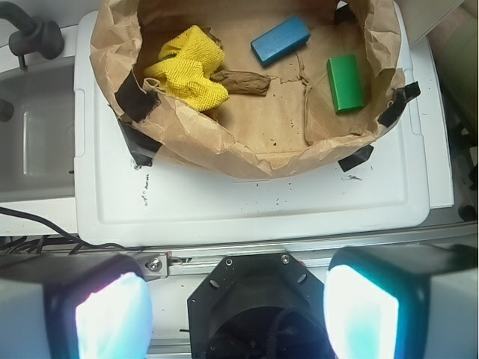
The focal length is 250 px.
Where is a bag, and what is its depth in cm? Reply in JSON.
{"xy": [288, 132], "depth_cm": 28.8}
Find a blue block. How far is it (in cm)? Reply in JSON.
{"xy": [288, 35], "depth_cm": 27.4}
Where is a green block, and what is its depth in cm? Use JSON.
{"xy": [343, 72], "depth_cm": 27.2}
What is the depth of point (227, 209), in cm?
28.5
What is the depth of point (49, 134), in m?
0.310
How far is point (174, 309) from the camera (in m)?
0.281
